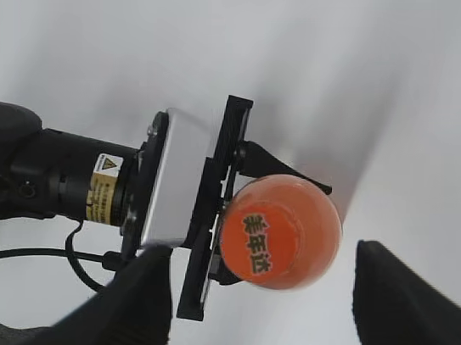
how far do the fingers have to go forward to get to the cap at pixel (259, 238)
3.0 cm
